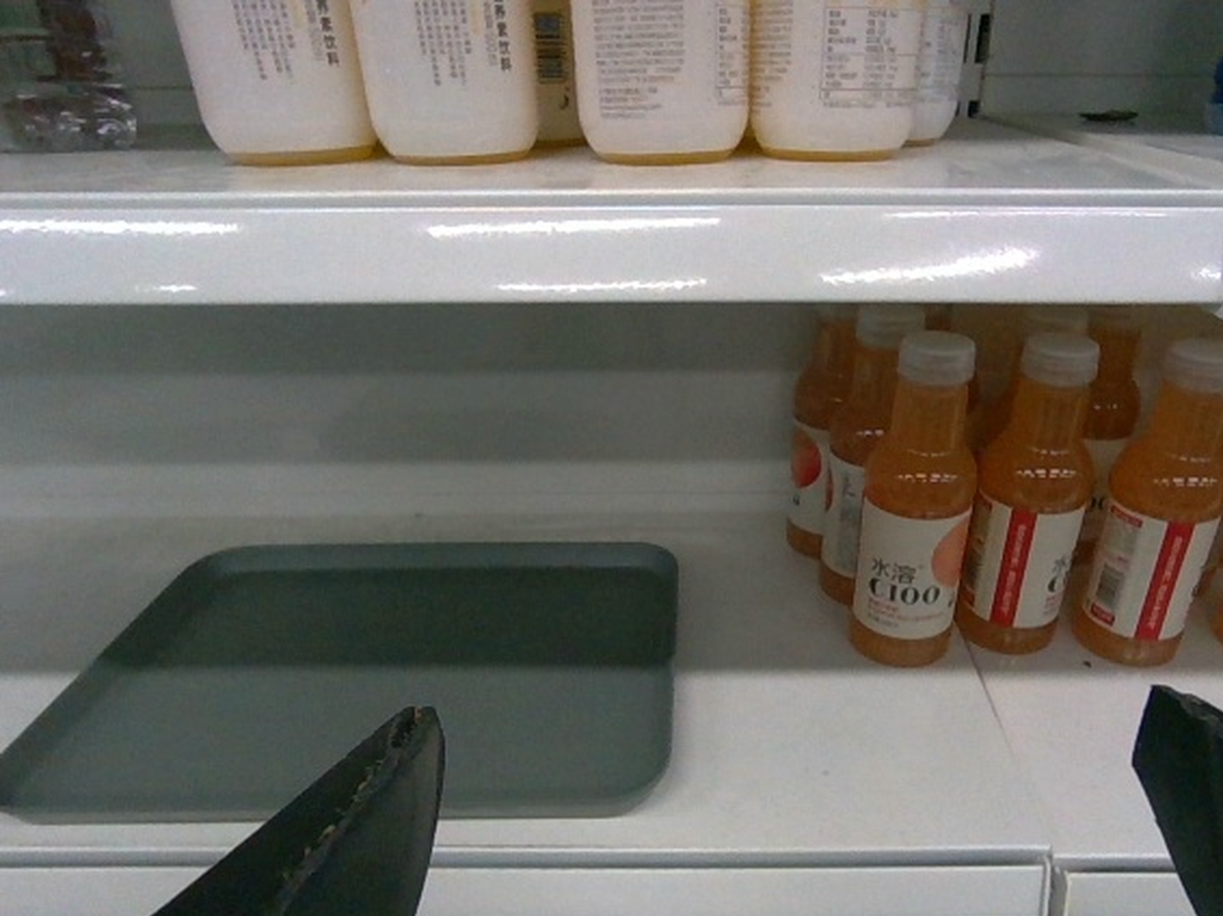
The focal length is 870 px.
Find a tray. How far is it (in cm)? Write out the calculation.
Location: (549, 703)
Edges: (70, 685), (671, 677)
Span in pixels = √((671 − 70)² + (685 − 677)²) = 601 px
Physical span ≈ 35.4 cm
Distance from the camera = focal length × physical span ÷ span in pixels = 870 × 35.4 ÷ 601 = 51.2 cm
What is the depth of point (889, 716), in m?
0.490
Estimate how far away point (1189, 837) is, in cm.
9.1
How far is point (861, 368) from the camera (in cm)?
53.7
